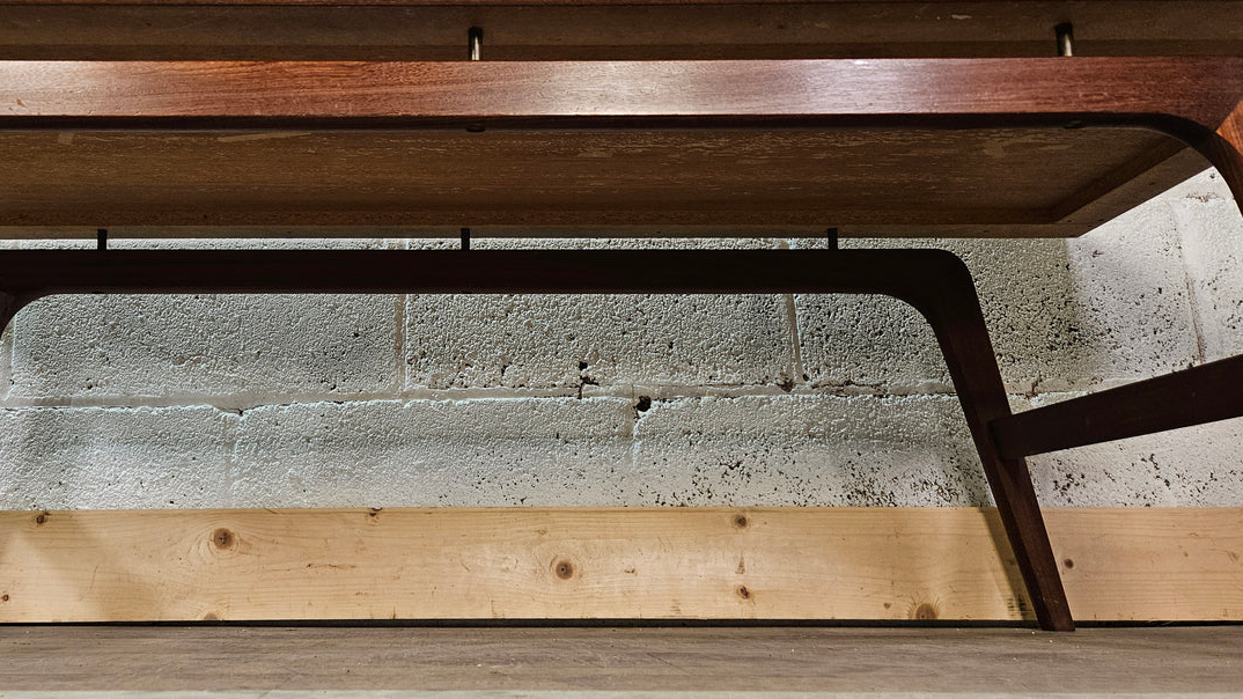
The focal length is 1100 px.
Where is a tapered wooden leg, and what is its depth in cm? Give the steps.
Position in the image: (982, 410)
Opposite edges: (938, 273), (1058, 631)
Size in pixels = √((1058 - 938)² + (631 - 273)²) = 378 px
Physical size ≈ 37.1 cm
Distance from the camera = focal length · physical size / size in pixels = 1100 · 37.1 / 378 = 108.0 cm
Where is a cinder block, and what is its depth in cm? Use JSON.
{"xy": [64, 463], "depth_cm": 124.1}
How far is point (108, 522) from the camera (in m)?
1.189
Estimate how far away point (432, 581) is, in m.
1.166
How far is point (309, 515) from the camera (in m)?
1.187
